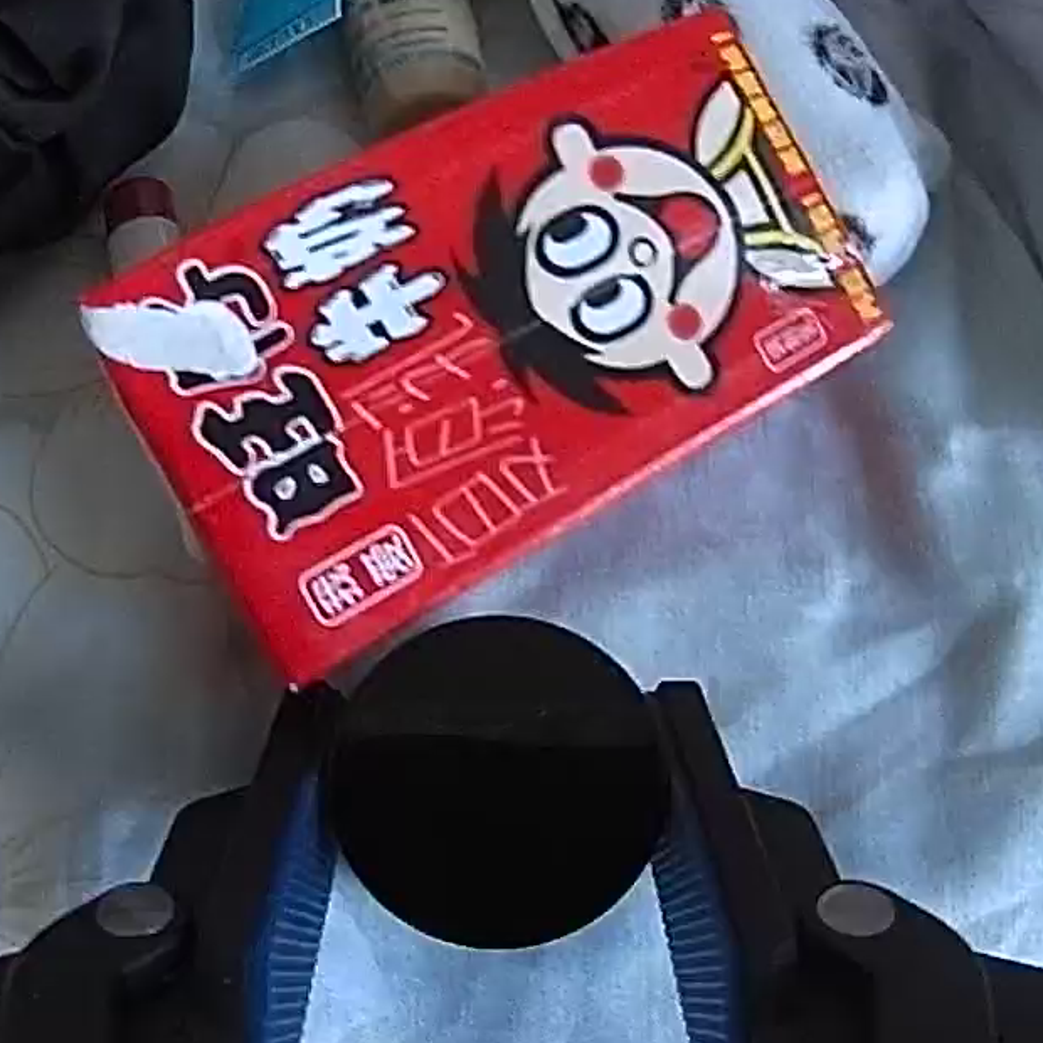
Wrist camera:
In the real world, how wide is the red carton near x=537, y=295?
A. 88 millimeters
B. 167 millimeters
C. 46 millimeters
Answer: C
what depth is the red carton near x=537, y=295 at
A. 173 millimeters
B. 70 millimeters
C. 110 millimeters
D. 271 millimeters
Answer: C
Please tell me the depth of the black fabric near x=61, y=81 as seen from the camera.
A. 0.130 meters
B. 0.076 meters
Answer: A
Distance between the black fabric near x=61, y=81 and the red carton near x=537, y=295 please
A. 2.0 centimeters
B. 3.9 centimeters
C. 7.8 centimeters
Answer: C
